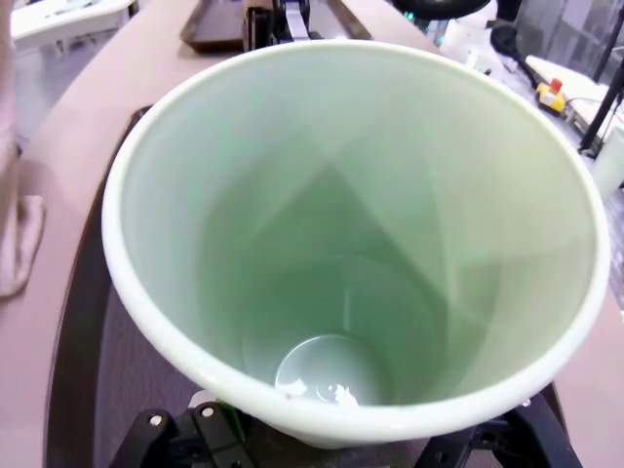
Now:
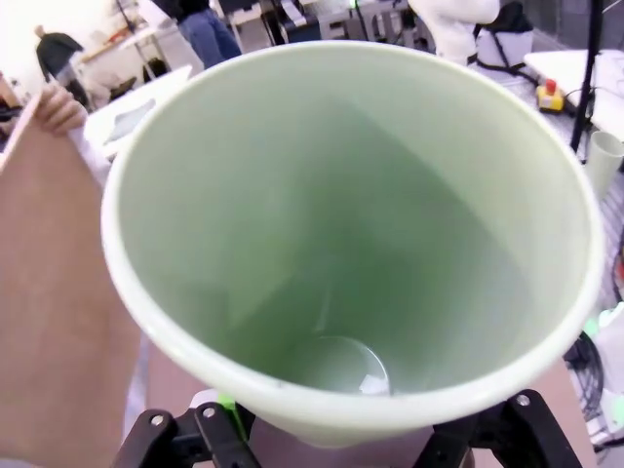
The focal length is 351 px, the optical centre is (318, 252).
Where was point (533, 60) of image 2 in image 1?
[535, 64]
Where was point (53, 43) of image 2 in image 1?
out of view
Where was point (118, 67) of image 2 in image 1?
out of view
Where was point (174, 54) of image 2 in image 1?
out of view
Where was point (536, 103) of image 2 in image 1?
[534, 100]
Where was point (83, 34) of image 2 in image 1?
out of view
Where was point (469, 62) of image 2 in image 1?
[487, 28]
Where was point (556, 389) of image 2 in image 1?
out of view
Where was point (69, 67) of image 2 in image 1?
out of view
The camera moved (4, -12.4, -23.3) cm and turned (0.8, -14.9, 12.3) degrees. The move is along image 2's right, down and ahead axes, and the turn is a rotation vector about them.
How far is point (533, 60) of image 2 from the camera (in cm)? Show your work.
Same point in image 1: (535, 64)
Lens distortion: too large to triangulate
Estimated depth ≈ 95.9 cm
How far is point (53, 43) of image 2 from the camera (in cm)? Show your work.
Same point in image 1: out of view, so can't triangulate
Estimated depth ≈ 250.4 cm
